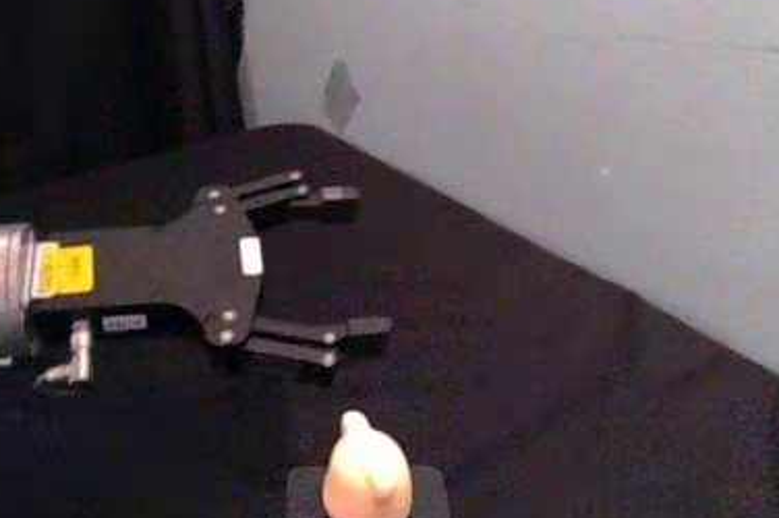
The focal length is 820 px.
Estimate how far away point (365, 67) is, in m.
0.757
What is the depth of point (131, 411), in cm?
47.1
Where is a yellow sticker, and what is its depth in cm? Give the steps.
Position in the image: (67, 272)
Endpoints: (38, 271), (94, 271)
Apparent span = 94 − 38 = 56 px
Physical span ≈ 2.3 cm
Depth = focal length × physical span ÷ apparent span = 820 × 2.3 ÷ 56 = 33.7 cm
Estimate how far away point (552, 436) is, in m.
0.429
